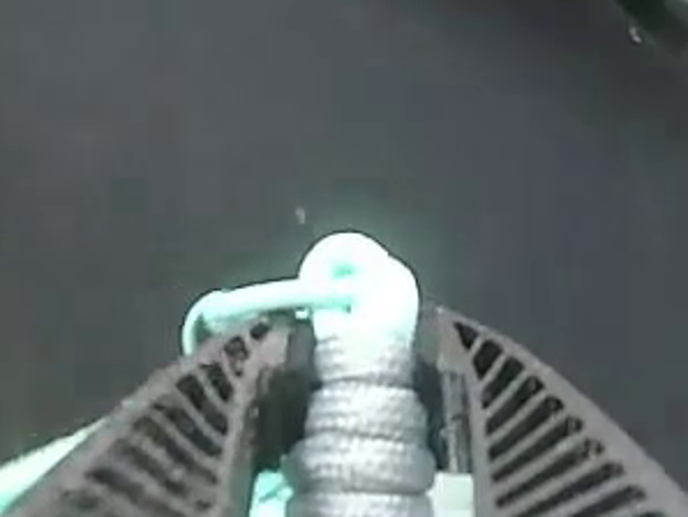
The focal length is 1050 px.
Can you tell how far the point at (x=661, y=400) is from the camera? Answer in a sentence.
Seen from the camera, the point at (x=661, y=400) lies at a depth of 40.7 centimetres.

In the actual world, the point at (x=425, y=206) is how far from the point at (x=585, y=45)? Answer in a sentence.
From the point at (x=425, y=206) to the point at (x=585, y=45) it is 11.8 centimetres.

Depth reading at the point at (x=414, y=33)? Answer in a sentence.
The distance from the camera to the point at (x=414, y=33) is 45.3 centimetres.

Find the distance between the point at (x=585, y=45) and the camera. Answer in a sentence.
The point at (x=585, y=45) lies at roughly 46.7 centimetres from the camera.

Estimate the true distance between the point at (x=677, y=118) and the point at (x=428, y=33). Answer in a sentence.
Measured point to point, the point at (x=677, y=118) and the point at (x=428, y=33) are 12.0 centimetres apart.

